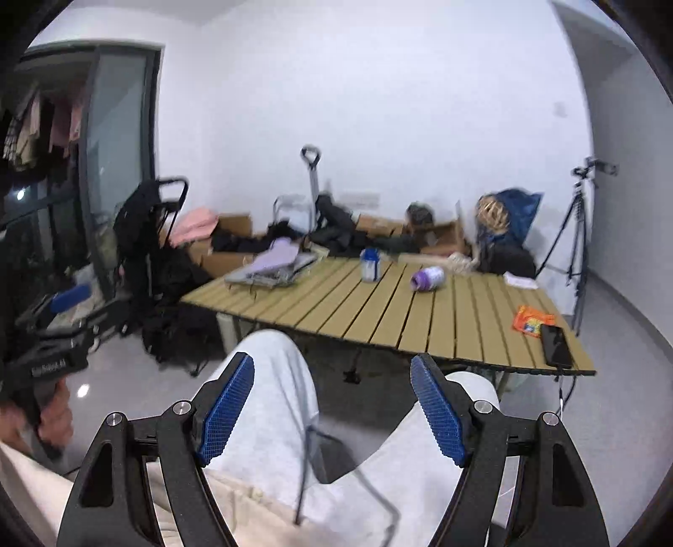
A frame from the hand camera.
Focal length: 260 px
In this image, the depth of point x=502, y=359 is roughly 16.2 in.
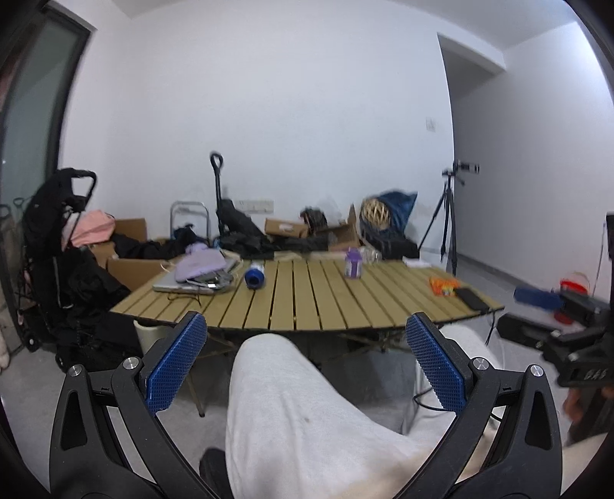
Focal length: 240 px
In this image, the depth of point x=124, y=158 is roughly 52.0 in.
